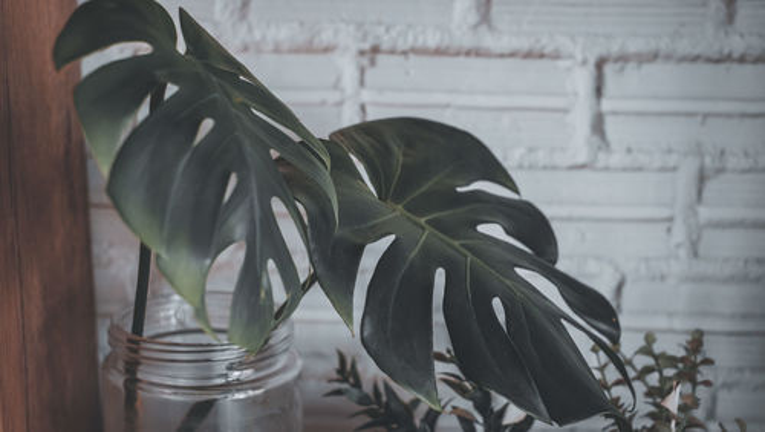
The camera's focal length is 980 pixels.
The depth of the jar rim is 56.8 cm.
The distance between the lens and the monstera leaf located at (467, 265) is 54.1 cm.
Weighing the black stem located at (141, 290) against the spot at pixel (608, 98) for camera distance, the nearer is the black stem located at (141, 290).
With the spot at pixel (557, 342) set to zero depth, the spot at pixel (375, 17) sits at 18.2 cm.
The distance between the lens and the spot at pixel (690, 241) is 72.8 cm.
